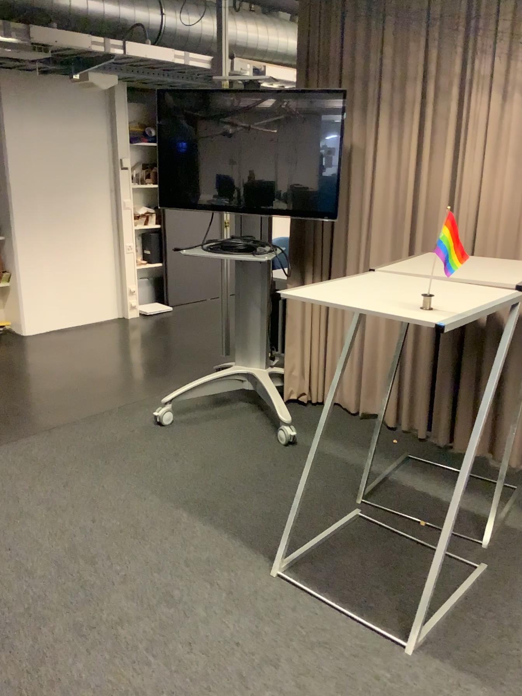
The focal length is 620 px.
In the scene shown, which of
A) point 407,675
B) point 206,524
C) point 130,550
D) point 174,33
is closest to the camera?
point 407,675

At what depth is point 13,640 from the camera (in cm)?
201

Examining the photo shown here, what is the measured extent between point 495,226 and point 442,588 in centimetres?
168

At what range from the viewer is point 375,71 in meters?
3.26

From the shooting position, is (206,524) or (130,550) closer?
(130,550)

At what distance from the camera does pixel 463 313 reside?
6.06ft

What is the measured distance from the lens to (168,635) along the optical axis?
2048 mm

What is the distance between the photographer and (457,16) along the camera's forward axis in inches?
114

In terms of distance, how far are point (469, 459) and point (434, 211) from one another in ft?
5.37

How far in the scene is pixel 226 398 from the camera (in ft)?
13.3

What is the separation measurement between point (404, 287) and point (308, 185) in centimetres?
144

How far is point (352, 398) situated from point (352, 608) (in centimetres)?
177

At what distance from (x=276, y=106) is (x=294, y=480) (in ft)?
6.44

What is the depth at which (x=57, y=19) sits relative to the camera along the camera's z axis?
12.5 feet

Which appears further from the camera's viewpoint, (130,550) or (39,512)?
(39,512)

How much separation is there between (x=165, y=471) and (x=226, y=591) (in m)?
0.97

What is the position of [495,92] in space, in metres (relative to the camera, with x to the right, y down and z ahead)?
(1.08, -1.18, 2.86)

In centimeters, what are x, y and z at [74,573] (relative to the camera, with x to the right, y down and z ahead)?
(-70, 85, 234)

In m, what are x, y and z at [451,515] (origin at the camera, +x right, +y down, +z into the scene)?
(0.62, 0.54, 2.00)

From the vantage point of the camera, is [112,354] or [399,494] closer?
[399,494]

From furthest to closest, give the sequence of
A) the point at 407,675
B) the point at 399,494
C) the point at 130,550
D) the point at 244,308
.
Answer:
the point at 244,308 > the point at 399,494 > the point at 130,550 > the point at 407,675

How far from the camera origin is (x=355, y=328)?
3.67 metres

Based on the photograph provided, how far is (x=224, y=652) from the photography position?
6.48ft
